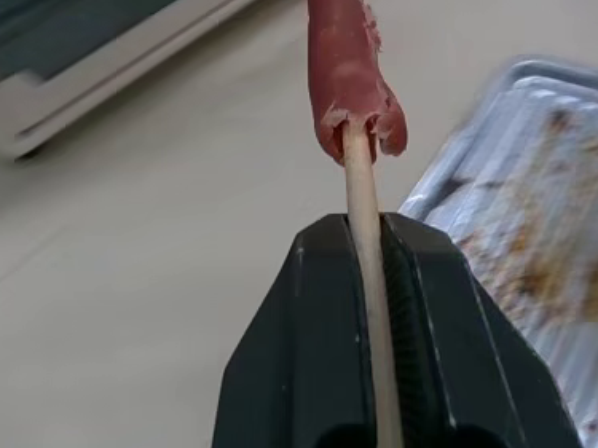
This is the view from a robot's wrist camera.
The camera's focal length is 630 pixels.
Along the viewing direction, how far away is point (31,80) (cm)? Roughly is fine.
31 centimeters
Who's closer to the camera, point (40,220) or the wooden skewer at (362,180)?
the wooden skewer at (362,180)
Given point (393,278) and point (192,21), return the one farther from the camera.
point (192,21)
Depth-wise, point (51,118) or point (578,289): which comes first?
point (578,289)
